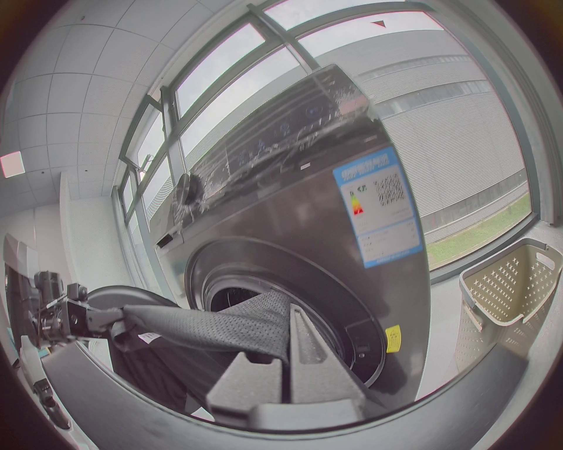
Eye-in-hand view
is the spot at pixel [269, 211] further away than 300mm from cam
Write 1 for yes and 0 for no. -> 0
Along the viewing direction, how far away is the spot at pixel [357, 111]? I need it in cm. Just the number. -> 11.6
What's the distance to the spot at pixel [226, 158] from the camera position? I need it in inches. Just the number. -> 7.8
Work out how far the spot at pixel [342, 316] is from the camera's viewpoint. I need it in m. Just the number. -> 0.178
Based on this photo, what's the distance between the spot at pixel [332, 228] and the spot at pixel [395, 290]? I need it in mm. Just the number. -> 104
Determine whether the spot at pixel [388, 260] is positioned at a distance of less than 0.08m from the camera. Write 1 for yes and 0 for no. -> 0
